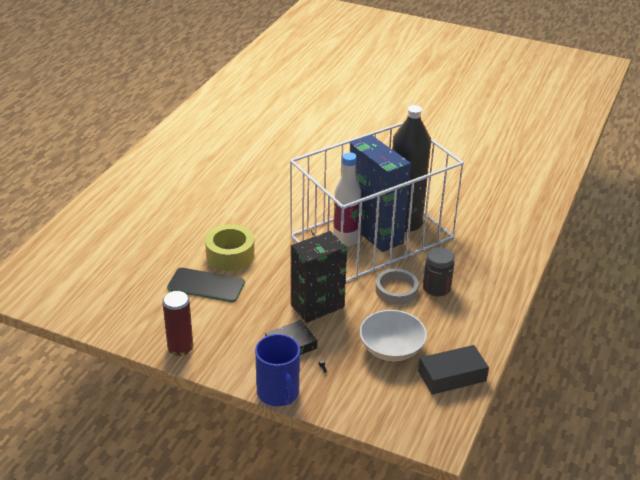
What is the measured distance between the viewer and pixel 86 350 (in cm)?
198.1

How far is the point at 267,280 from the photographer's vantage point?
2.139 meters

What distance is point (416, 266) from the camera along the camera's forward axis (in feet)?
7.176

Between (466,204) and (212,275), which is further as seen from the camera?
(466,204)

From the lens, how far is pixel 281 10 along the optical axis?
4683 mm

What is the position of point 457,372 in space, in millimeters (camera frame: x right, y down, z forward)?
(268, 258, 1868)

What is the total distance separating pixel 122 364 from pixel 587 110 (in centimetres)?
155.4

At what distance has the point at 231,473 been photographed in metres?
2.468

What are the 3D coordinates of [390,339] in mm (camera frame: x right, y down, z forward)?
(146, 206, 1991)

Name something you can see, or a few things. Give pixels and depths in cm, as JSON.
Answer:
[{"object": "bowl", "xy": [393, 335], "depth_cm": 199.9}]

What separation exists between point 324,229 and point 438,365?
538 mm

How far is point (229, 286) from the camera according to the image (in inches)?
82.97

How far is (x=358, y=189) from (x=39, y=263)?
0.741 meters

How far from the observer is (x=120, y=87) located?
13.289 ft

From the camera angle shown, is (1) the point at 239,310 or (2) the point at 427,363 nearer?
(2) the point at 427,363

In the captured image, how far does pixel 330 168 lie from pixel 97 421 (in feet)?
3.052

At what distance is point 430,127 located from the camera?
267.0 cm

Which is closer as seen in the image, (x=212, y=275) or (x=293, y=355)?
(x=293, y=355)
